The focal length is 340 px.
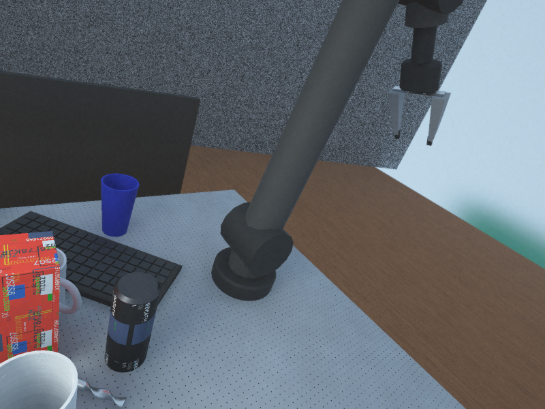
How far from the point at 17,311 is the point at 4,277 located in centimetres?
4.9

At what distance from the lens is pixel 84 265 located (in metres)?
0.554

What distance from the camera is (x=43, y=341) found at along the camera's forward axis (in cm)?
38.5

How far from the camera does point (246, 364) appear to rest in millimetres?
509

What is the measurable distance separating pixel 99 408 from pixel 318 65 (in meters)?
0.528

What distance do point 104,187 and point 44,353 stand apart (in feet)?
1.081

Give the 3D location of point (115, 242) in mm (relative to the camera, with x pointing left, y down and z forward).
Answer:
(292, 70, 624)

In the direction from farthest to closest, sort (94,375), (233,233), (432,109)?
(432,109), (233,233), (94,375)

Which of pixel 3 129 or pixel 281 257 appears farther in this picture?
pixel 3 129

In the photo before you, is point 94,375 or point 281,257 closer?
point 94,375

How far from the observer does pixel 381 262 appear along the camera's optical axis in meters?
2.653

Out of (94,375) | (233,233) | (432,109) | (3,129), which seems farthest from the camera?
(3,129)

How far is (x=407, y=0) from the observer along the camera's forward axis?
0.589m

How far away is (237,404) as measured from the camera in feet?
1.484

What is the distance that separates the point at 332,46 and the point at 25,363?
0.520 m

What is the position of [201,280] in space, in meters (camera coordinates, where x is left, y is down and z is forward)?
(0.132, 0.142, 0.630)

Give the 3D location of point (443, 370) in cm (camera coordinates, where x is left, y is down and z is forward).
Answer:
(-94.9, 91.9, 186.0)

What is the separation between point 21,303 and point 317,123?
42.5 centimetres

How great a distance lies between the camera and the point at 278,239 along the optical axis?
575 millimetres

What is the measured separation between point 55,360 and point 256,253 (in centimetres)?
30.2

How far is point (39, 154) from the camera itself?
0.890 m

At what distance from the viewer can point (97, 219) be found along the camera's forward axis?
2.243 ft

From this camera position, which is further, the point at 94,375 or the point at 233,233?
the point at 233,233
